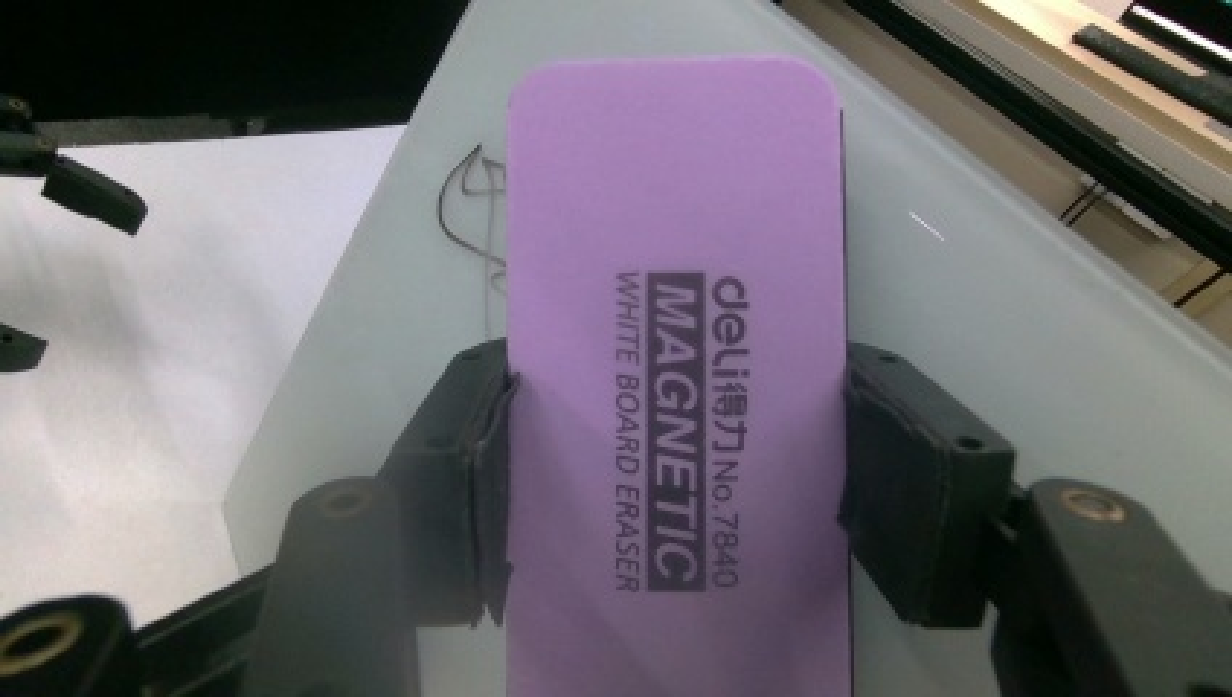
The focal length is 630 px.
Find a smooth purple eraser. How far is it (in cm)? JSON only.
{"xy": [678, 326], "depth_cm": 8.7}
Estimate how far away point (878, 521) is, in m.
0.08
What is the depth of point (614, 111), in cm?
8.9
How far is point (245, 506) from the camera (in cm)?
27.5
